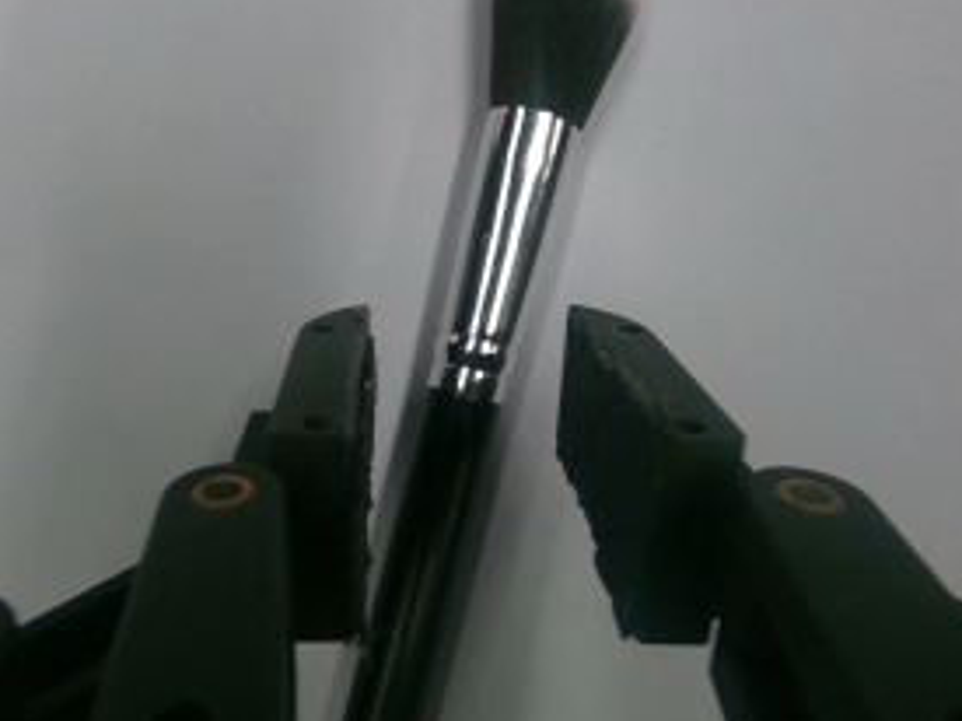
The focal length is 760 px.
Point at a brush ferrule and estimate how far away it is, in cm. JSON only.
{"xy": [529, 131], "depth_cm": 12.5}
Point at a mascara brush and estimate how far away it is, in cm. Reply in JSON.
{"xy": [564, 1], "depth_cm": 12.6}
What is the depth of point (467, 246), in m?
0.13
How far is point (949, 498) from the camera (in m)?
0.12
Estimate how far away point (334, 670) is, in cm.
10.9
